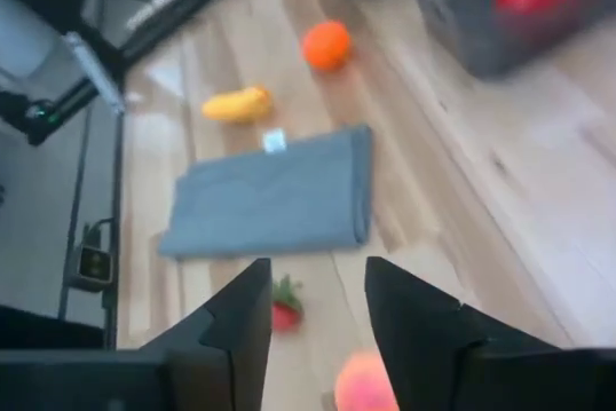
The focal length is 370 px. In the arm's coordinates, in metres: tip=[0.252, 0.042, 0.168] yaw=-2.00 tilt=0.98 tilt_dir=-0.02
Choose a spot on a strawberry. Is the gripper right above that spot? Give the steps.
Strawberry: pixel (286, 303)
Where the gripper would land: (439, 350)
Gap right in the image ~ -0.104 m
Gap up in the image ~ 0.039 m
Image right, in the arm's axes = (cos(yaw), sin(yaw)) = (cos(-2.00), sin(-2.00)) = (-0.416, -0.909)
Image up, in the arm's axes = (-sin(yaw), cos(yaw)) = (0.909, -0.416)
Move = gap right * image right + gap up * image up = -0.104 * (-0.416, -0.909) + 0.039 * (0.909, -0.416) = (0.079, 0.078) m
Goal = tip + move = (0.252, 0.042) + (0.079, 0.078) = (0.331, 0.120) m
Distance to move = sqrt(0.079**2 + 0.078**2) = 0.111 m
Lined up (within 0.02 m)? 0.111 >= 0.02, so no
